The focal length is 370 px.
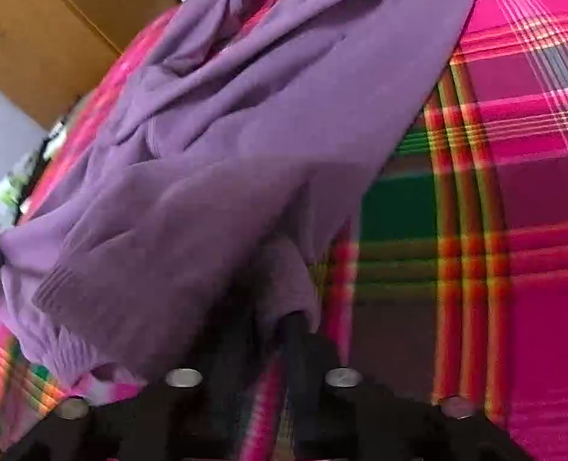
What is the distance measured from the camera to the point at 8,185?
35.53 inches

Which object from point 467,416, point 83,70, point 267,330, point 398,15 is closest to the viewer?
point 467,416

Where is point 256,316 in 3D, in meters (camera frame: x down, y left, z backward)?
(0.028, 0.009, -0.117)

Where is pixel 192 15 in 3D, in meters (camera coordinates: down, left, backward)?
(-0.235, 0.099, -0.349)

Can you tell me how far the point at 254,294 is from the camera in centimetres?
12.3

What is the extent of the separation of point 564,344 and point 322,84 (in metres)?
0.193

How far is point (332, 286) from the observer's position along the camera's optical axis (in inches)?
6.56

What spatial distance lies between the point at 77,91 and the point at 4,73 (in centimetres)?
42.8

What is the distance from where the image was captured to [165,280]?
4.71 inches

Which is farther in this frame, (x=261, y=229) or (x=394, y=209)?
(x=394, y=209)

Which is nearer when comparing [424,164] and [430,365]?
[430,365]

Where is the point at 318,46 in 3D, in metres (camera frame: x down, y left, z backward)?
(-0.126, -0.025, -0.232)

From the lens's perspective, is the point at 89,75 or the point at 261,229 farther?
the point at 89,75

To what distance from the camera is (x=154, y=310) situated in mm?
117

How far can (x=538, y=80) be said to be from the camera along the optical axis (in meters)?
0.154

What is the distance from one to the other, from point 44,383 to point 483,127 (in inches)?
14.09

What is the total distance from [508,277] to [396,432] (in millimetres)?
95

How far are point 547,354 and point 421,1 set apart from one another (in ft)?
0.780

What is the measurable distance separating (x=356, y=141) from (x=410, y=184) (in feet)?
0.127

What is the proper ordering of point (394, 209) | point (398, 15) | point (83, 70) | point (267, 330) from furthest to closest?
point (83, 70) > point (398, 15) > point (394, 209) > point (267, 330)

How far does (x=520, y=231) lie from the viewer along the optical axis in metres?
0.132

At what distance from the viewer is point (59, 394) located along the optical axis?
22.5 centimetres

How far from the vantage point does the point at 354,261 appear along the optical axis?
16.7cm
